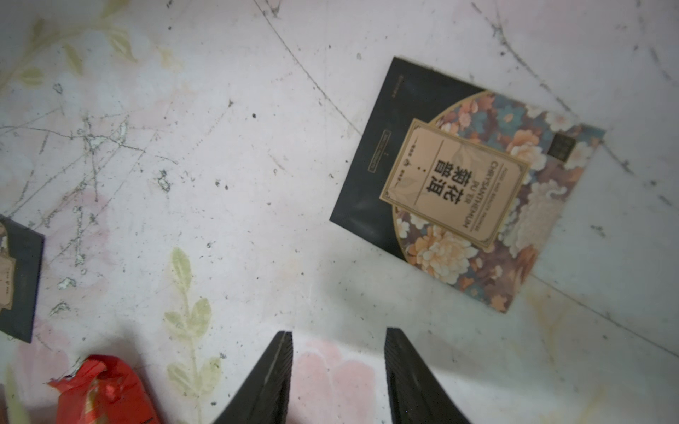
Please compute the straight-line distance between the spot at pixel [464, 271] and the spot at pixel [58, 231]. (Unit: cm) -> Just about 26.5 cm.
Depth-wise, the spot at pixel [464, 271] or the spot at pixel [88, 288]: which comes first? -> Should be the spot at pixel [464, 271].
Please verify whether the lens is less than 4.6 cm from the spot at pixel [521, 40]. (yes/no) -> no
Measure the straight-line distance from the spot at pixel [521, 40] to the spot at pixel [88, 288]. (Unit: cm) -> About 28.5 cm.
how far between the spot at pixel [57, 232] and the spot at pixel [87, 271]
(Unit: cm) -> Roughly 3.7 cm in a straight line.
Guess how far the spot at pixel [87, 271] is from the lens. (Unit: cm) -> It's about 16.4 cm away.
